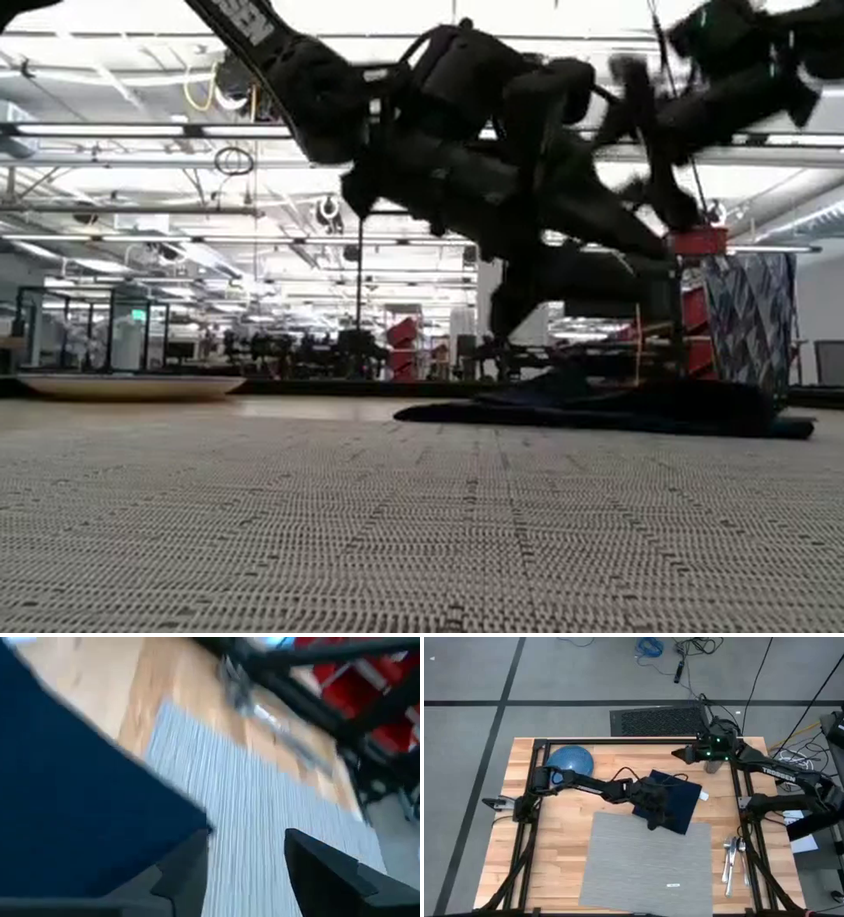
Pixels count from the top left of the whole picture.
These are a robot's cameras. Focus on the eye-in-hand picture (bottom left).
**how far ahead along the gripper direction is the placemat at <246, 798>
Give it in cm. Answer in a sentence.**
It's 15.0cm.

